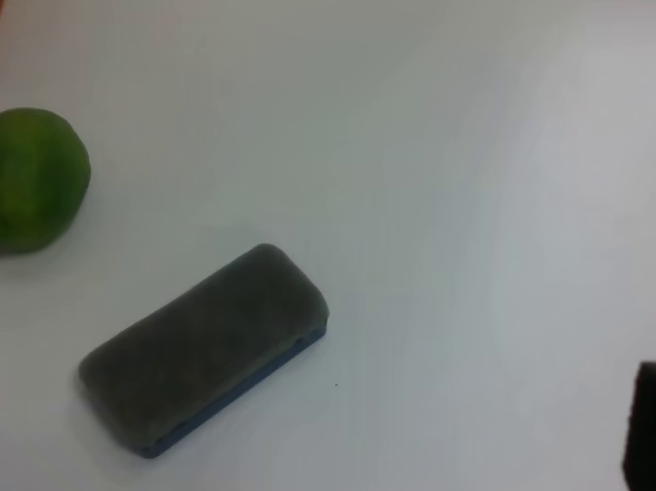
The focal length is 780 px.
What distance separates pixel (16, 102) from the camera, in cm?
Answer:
Approximately 35.3 centimetres
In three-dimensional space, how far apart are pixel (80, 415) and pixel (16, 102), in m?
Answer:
Approximately 0.149 metres
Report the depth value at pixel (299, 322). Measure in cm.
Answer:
Approximately 29.5 centimetres
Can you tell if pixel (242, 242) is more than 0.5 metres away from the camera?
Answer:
No
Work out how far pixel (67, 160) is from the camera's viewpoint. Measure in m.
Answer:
Approximately 0.302 metres
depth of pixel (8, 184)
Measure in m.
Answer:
Approximately 0.288 metres
